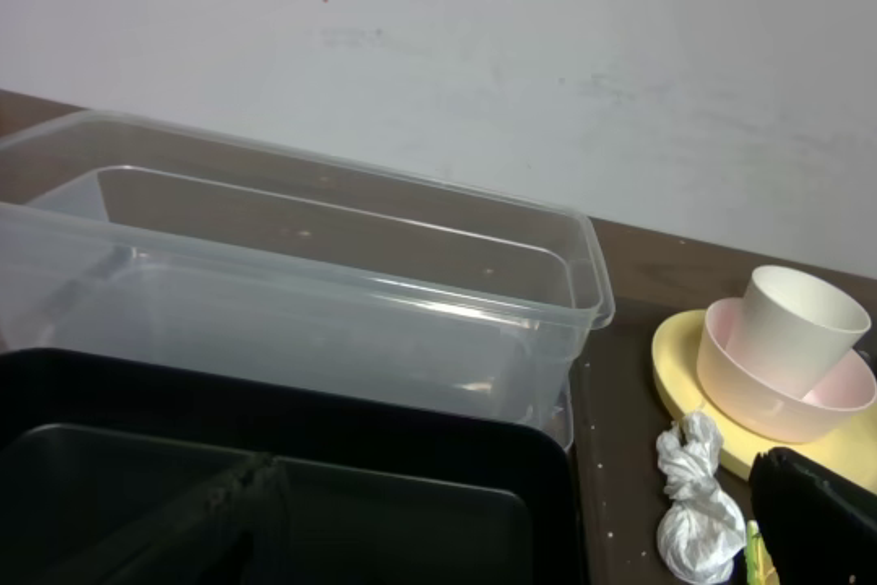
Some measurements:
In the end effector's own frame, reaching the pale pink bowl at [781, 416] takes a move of 0.168 m to the right, 0.145 m down and 0.196 m forward.
